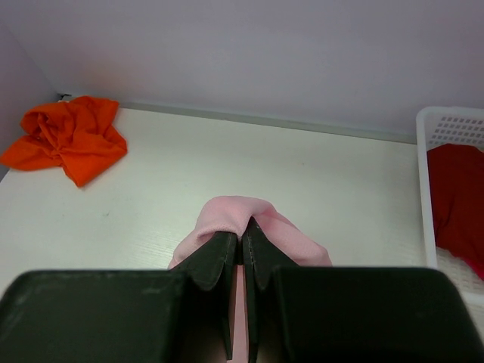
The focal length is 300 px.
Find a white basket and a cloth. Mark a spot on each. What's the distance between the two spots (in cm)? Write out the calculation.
White basket: pixel (441, 125), depth ≈ 55.5 cm
Cloth: pixel (72, 135), depth ≈ 66.4 cm
Offset across the image ≈ 75.4 cm
Depth offset = 66.4 - 55.5 = 10.9 cm
Distance = √(offset across the image² + depth offset²) = √(75.4² + 10.9²) = 76.2 cm
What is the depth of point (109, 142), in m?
0.656
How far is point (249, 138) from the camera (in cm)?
67.2
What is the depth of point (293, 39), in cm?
52.8
